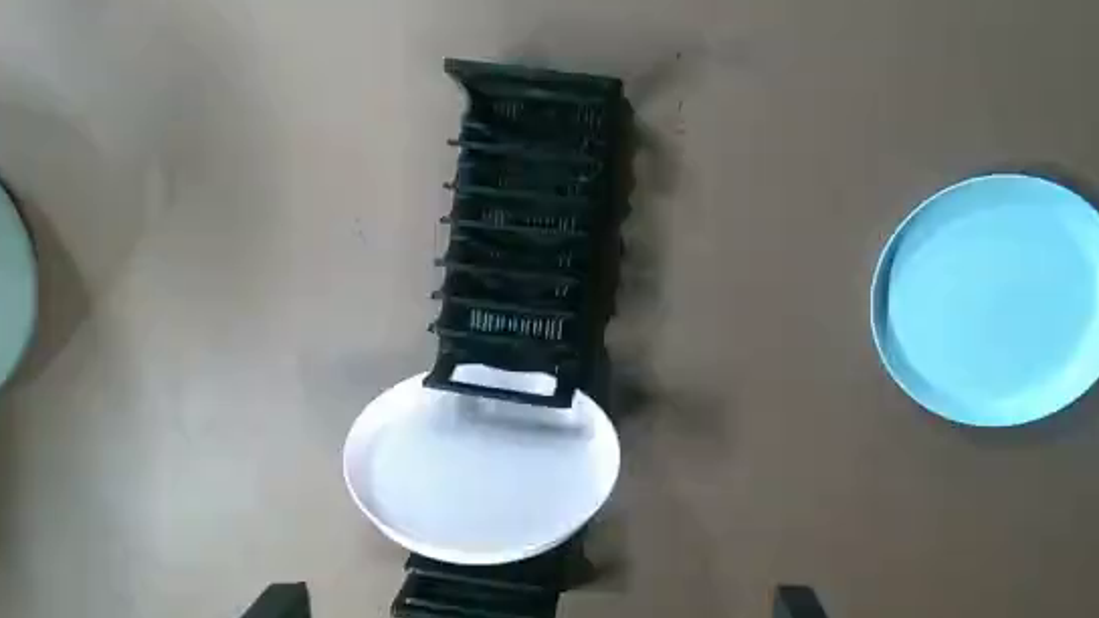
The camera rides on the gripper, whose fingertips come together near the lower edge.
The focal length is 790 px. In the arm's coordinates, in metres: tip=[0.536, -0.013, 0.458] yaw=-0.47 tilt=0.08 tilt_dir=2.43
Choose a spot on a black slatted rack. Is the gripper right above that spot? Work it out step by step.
Black slatted rack: at (532, 255)
Going straight down, the gripper lands at: (625, 331)
Error right in the picture ≈ -0.066 m
Error up in the picture ≈ 0.060 m
Picture right, in the arm's axes = (cos(yaw), sin(yaw)) = (cos(-0.47), sin(-0.47)) = (0.892, -0.453)
Picture up, in the arm's axes = (-sin(yaw), cos(yaw)) = (0.453, 0.892)
Move = error right × picture right + error up × picture up = -0.066 × (0.892, -0.453) + 0.060 × (0.453, 0.892) = (-0.032, 0.083) m
New position = tip + move = (0.536, -0.013) + (-0.032, 0.083) = (0.504, 0.070) m
Length of the move = √((-0.032)² + 0.083²) = 0.089 m
Lined up (within 0.02 m)? 0.089 ≥ 0.02, so no
